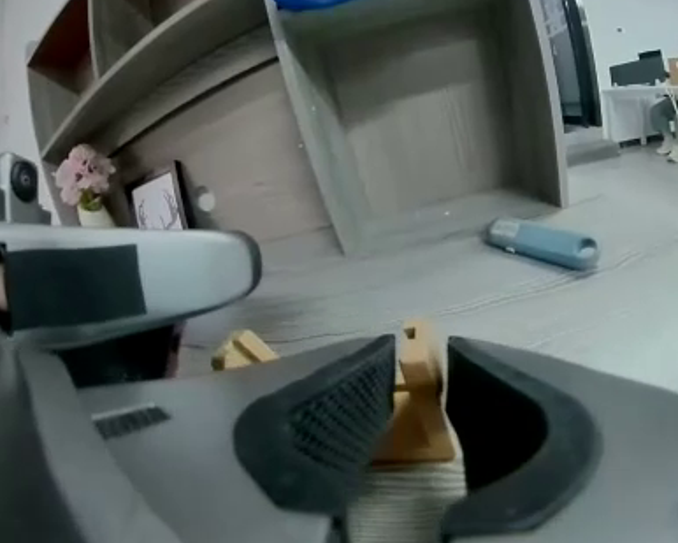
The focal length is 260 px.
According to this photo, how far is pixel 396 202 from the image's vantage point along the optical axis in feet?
1.288

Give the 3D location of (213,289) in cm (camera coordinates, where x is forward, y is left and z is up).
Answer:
(9.2, 4.2, -0.7)

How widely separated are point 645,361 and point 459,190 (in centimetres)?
33.2

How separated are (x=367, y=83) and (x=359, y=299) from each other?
0.965 feet

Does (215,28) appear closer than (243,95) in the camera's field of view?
Yes

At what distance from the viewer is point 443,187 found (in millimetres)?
360

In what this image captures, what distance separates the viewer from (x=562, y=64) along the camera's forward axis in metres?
1.728

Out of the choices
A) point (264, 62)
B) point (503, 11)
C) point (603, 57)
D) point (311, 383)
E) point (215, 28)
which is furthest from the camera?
point (603, 57)

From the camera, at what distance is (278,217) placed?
1.533 feet

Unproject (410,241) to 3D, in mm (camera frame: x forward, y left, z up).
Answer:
(294, -80, 33)

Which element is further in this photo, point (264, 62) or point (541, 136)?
point (264, 62)

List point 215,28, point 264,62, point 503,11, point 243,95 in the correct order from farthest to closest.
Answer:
point 243,95 → point 264,62 → point 215,28 → point 503,11

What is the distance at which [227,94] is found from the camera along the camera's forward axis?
37.3 centimetres

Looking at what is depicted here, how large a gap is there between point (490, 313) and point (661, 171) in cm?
277.5

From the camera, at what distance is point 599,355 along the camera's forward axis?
9.5cm

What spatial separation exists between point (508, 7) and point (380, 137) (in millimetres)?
241

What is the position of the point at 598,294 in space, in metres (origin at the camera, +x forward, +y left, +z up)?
(0.120, -0.160, -0.025)

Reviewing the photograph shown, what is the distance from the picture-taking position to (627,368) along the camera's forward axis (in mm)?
81

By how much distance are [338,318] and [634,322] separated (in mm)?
208

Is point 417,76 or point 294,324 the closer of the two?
point 294,324

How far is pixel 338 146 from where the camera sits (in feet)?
1.052

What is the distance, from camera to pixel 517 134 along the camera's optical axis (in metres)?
0.266

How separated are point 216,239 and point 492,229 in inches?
8.57
